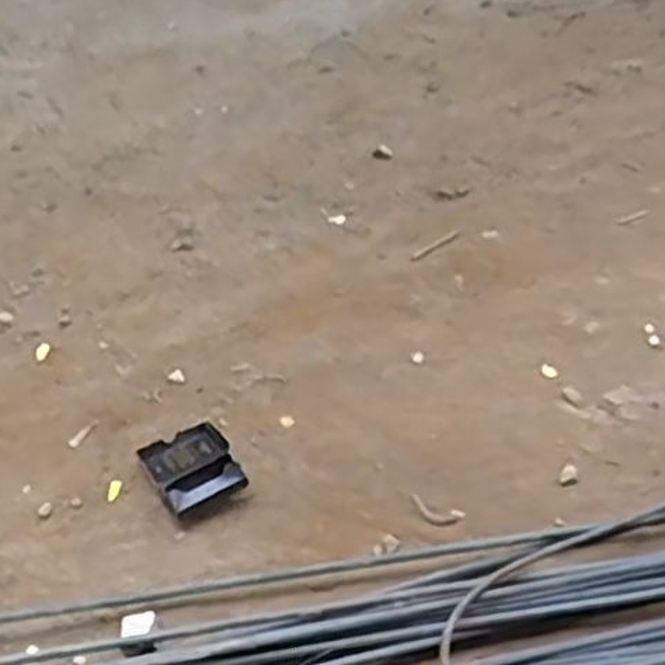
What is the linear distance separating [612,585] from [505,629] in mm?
112

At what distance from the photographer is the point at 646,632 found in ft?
2.72

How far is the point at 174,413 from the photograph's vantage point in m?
1.14

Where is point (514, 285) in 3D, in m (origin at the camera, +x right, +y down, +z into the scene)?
(0.243, -0.061, 1.275)

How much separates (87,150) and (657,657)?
130.3 centimetres

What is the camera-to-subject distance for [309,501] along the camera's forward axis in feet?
3.36

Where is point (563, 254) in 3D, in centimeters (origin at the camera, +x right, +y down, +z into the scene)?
(31.6, -10.5, 131.3)

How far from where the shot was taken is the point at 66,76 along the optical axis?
6.361ft

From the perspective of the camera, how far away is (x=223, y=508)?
3.310 ft

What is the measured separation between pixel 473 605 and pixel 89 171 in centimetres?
107.9

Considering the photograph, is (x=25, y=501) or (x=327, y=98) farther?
(x=327, y=98)

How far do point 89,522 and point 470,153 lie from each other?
885 millimetres

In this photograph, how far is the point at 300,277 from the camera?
1.35 m

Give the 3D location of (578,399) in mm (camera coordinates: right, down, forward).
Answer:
(286, 78, 1096)

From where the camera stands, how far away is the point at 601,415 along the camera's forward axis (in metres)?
1.07

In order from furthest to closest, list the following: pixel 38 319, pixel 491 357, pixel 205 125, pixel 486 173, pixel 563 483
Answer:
pixel 205 125, pixel 486 173, pixel 38 319, pixel 491 357, pixel 563 483

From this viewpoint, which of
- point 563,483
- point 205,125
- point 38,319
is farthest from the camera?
point 205,125

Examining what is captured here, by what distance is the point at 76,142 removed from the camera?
173.8 centimetres

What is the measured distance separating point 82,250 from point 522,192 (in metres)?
0.67

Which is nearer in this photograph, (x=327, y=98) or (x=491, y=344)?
(x=491, y=344)

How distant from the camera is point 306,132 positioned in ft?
5.56

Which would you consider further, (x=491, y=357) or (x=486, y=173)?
(x=486, y=173)

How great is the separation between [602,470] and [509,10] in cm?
133.1
